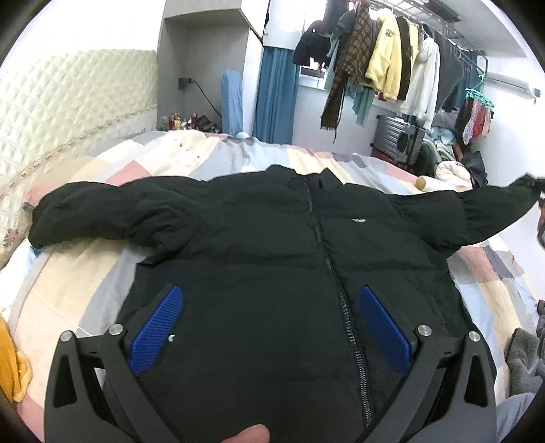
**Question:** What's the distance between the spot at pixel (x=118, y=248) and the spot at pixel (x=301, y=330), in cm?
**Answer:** about 32.8 centimeters

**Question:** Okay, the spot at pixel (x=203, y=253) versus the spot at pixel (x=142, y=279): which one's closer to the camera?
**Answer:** the spot at pixel (x=142, y=279)

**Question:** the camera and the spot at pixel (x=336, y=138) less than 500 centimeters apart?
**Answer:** yes

